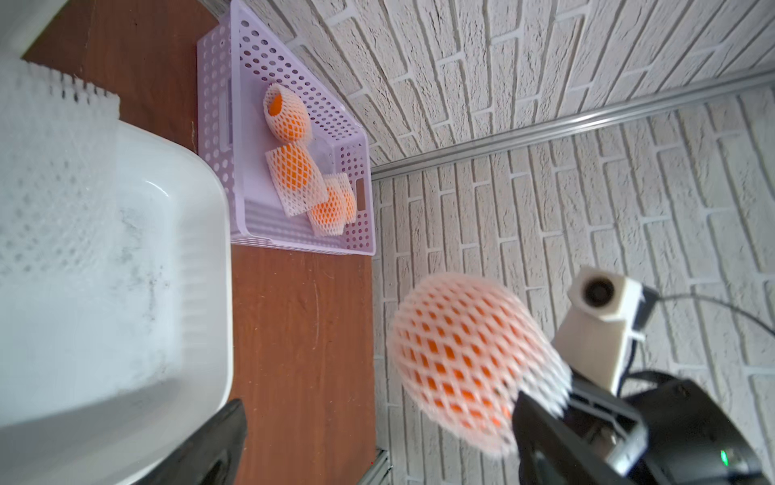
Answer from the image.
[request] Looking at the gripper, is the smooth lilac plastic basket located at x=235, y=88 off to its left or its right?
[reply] left
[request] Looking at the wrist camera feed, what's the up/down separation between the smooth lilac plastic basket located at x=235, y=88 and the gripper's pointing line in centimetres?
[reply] up: 10.1 centimeters
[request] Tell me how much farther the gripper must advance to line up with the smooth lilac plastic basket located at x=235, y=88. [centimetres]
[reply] 27.0 centimeters
